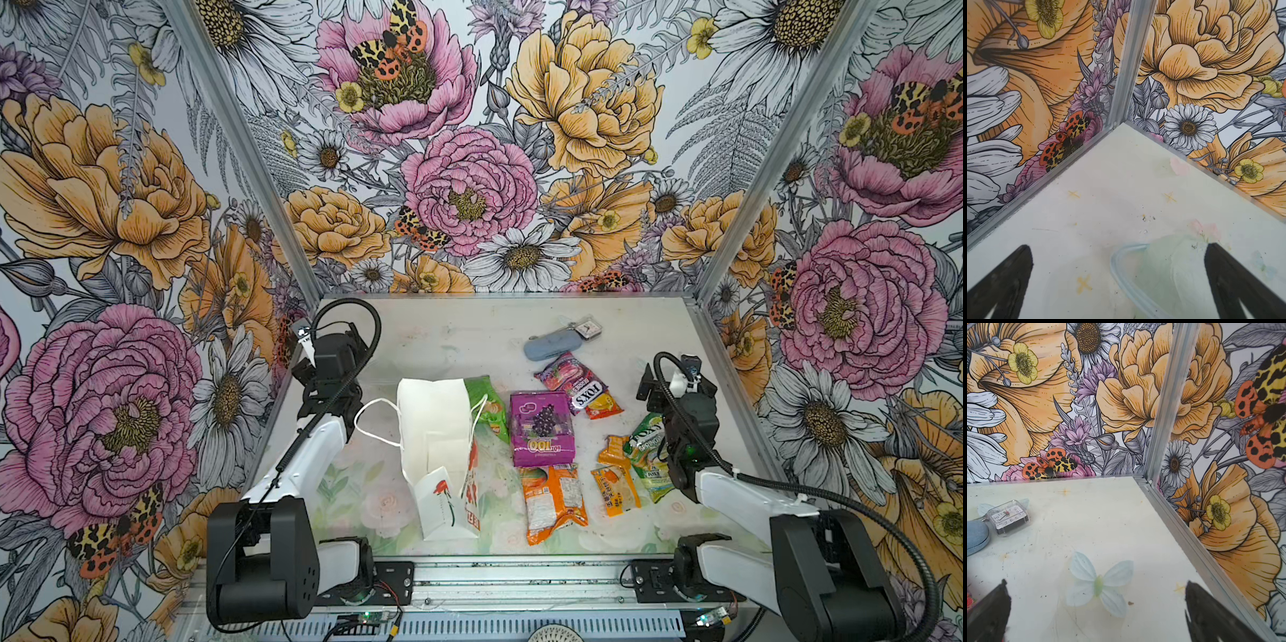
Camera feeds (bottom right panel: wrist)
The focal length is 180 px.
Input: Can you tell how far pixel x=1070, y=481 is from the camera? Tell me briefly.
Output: 47.0 cm, roughly.
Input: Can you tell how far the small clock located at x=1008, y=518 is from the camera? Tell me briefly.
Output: 29.3 cm, roughly.
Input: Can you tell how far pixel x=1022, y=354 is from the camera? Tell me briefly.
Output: 34.6 cm, roughly.
